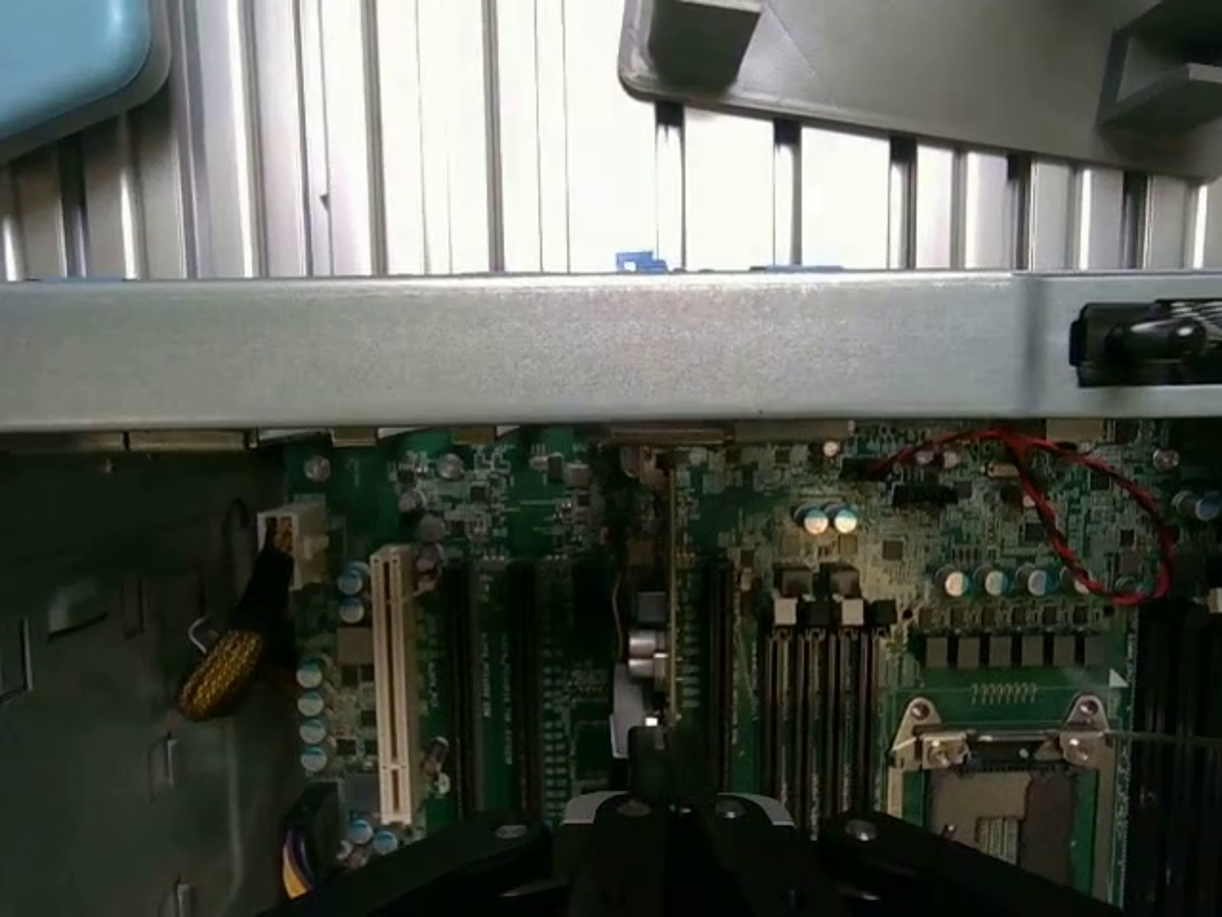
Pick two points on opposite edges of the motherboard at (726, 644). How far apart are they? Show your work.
Physical size ≈ 27.6 cm
Edge pixels: (294, 627), (1137, 661)
Apparent size = √((1137 - 294)² + (661 - 627)²) = 844 px
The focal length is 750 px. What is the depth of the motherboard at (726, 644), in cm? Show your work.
Depth = focal length · physical size / apparent size = 750 · 27.6 / 844 = 24.5 cm
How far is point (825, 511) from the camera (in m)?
0.24
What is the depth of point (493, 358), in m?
0.08
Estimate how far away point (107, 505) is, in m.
0.16
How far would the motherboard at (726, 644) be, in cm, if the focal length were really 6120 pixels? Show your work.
Depth = focal length · physical size / apparent size = 6120 · 27.6 / 844 = 200.1 cm
